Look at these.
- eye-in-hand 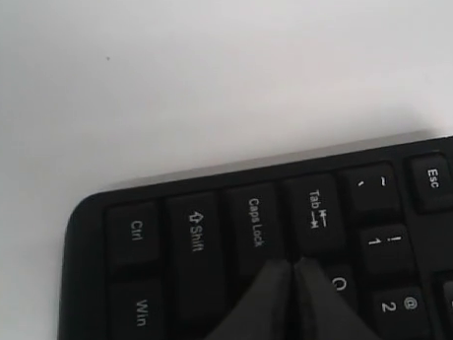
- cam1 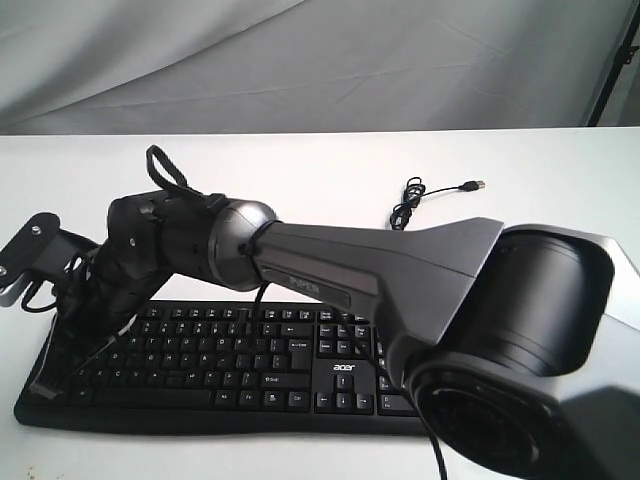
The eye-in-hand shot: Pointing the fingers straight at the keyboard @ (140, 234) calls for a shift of 0.047m left and 0.006m up.
